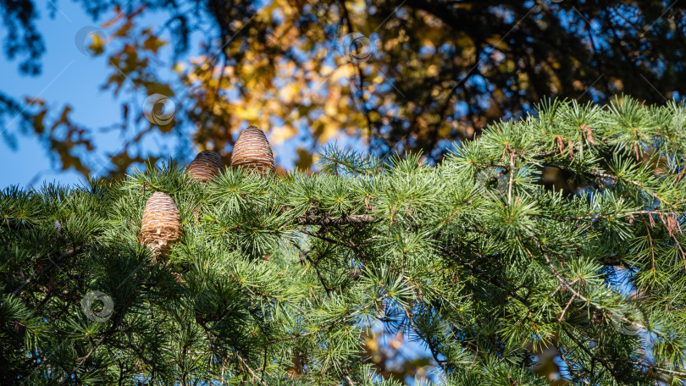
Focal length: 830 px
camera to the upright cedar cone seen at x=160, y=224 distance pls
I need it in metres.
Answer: 1.118
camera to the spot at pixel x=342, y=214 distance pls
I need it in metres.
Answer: 1.139
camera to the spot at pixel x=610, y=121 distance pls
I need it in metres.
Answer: 1.105
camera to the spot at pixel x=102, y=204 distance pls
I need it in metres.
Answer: 1.248
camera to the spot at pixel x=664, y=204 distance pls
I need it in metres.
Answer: 1.090
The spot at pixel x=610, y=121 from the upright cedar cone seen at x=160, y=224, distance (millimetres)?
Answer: 615
